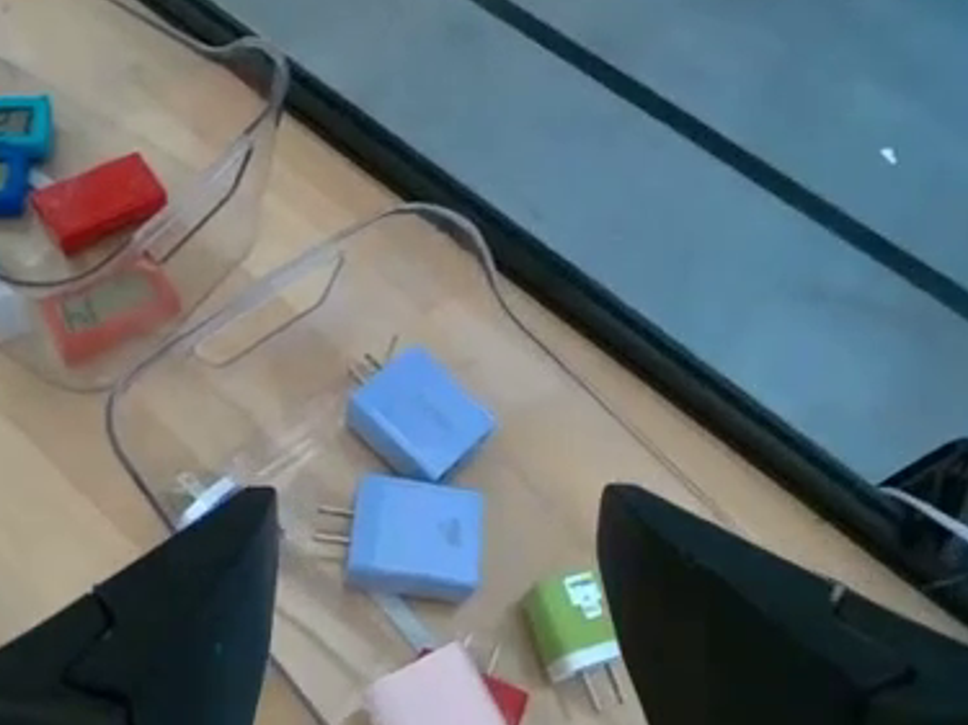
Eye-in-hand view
Looking down the gripper's axis, the fingertips are behind the green block by 196mm.
In the tool frame, the up-or-down offset from the tool line to the green block is 158mm down.
